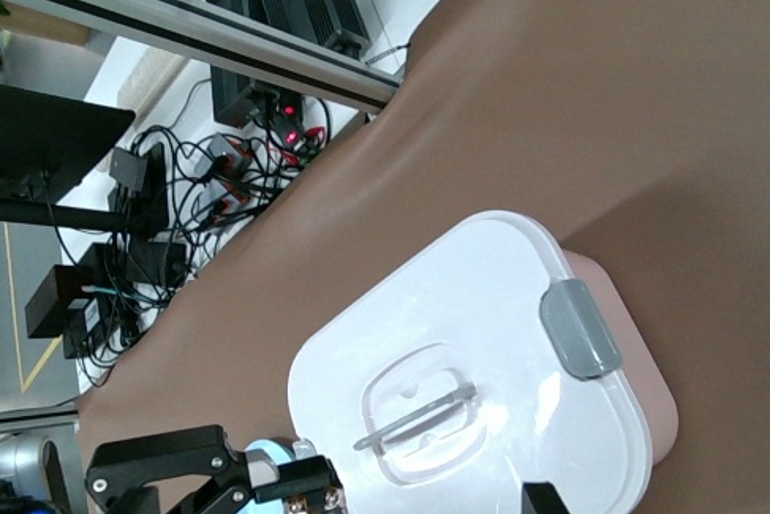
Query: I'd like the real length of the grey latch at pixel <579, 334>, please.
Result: Approximately 65 millimetres.
